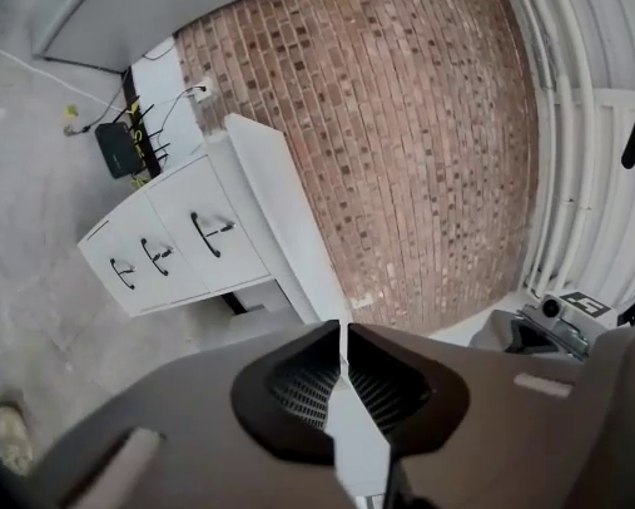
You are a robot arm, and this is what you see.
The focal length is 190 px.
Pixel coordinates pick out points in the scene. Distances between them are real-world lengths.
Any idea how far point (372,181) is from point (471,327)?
roughly 175.9 cm
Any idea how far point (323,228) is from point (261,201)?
roughly 74.4 cm
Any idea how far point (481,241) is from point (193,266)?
roughly 168.6 cm
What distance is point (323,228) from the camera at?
roughly 104.8 cm
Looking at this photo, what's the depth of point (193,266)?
roughly 45.8 cm
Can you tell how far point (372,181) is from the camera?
roughly 91.5 cm
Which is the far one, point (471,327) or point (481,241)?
point (471,327)
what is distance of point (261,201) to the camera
roughly 31.8 cm
